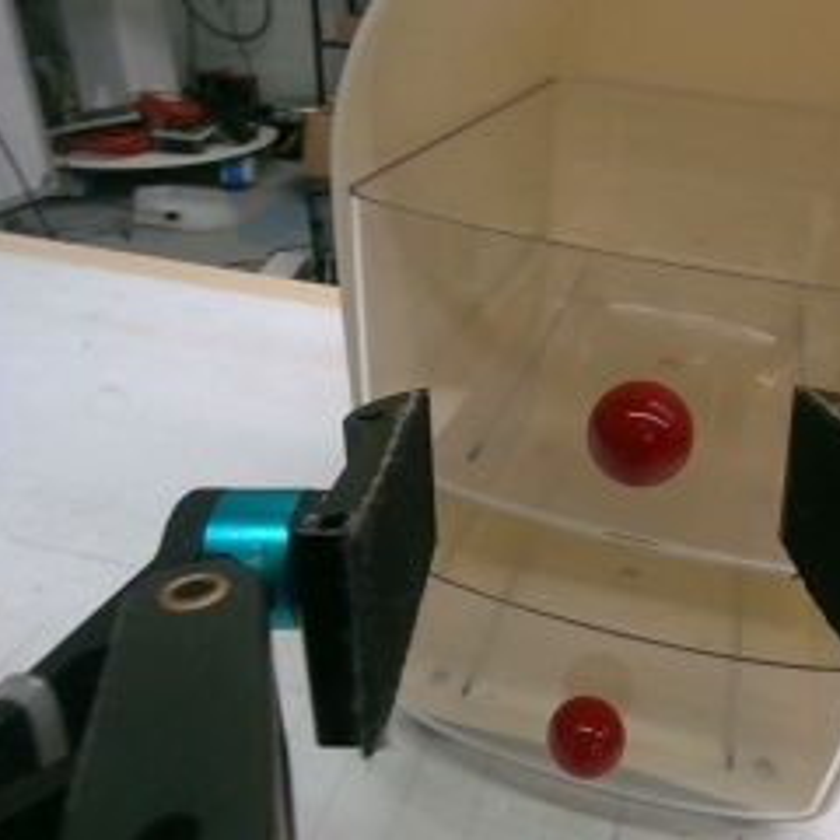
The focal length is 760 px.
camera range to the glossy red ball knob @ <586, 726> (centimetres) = 16.5
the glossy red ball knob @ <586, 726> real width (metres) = 0.017
